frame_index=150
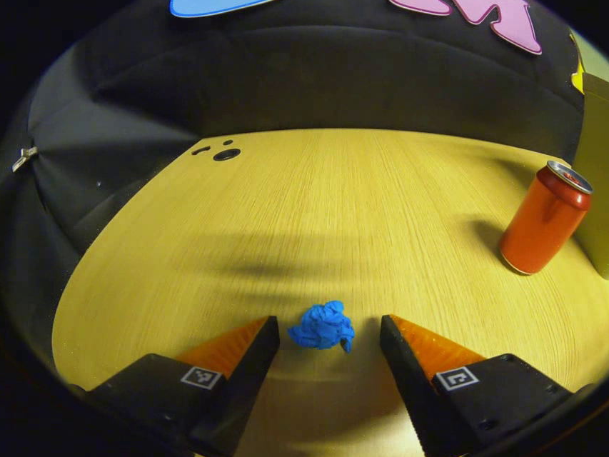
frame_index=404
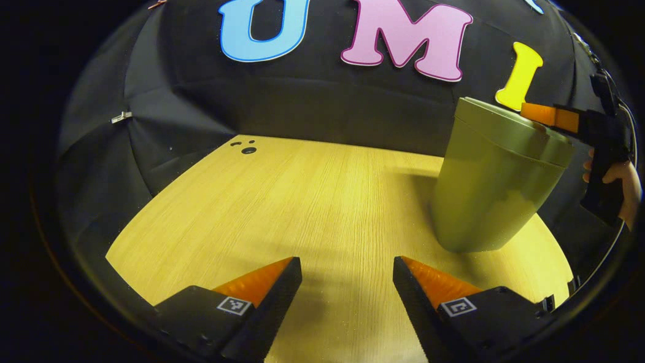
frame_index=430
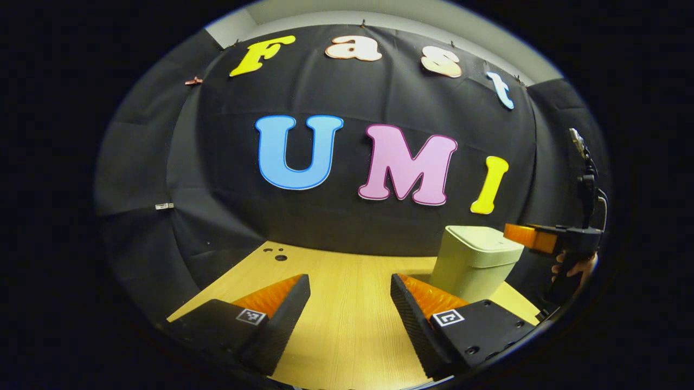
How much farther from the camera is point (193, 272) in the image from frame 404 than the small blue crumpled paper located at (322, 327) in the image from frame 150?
12.4 cm
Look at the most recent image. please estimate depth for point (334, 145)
59.2 cm
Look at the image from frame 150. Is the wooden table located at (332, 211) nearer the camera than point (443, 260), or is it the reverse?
point (443, 260)
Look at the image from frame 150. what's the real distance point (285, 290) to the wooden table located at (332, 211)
11.6 cm
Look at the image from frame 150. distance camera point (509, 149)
37.8 cm
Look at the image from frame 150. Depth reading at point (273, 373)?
12.5 cm
